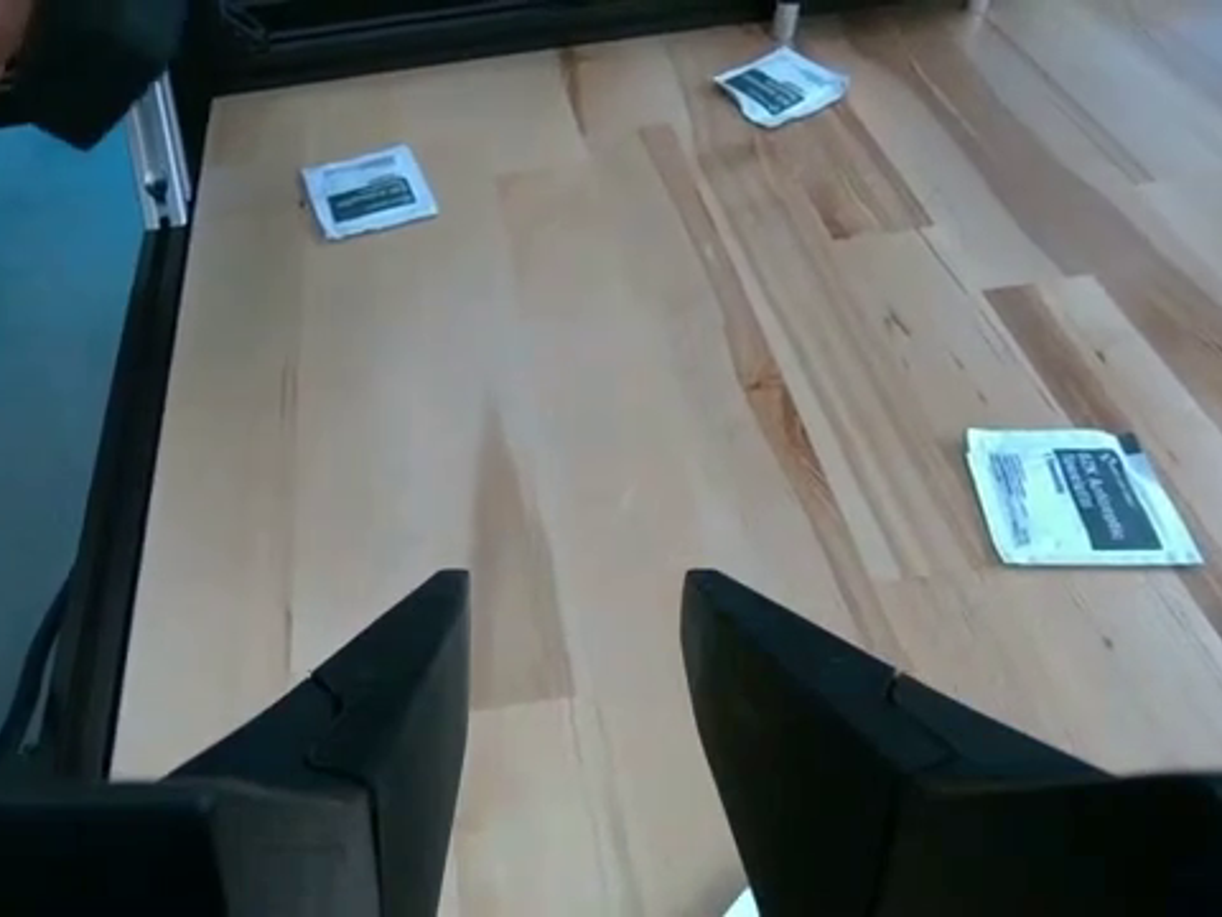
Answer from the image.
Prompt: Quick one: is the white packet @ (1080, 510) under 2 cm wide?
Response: No.

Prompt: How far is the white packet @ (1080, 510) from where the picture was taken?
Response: About 253 mm.

